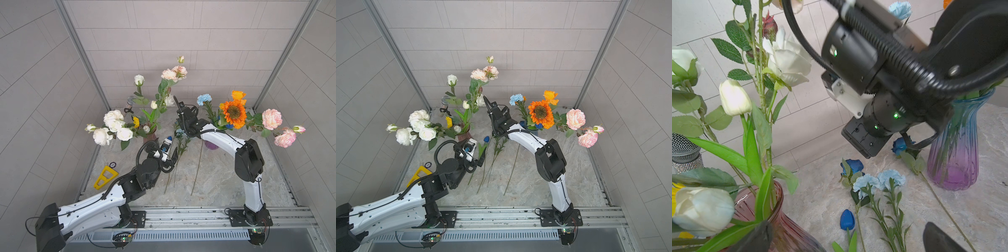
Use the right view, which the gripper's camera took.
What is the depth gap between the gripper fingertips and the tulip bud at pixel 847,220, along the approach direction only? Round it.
In the gripper's forward direction, the gap from the tips to the tulip bud at pixel 847,220 measures 0.18m.
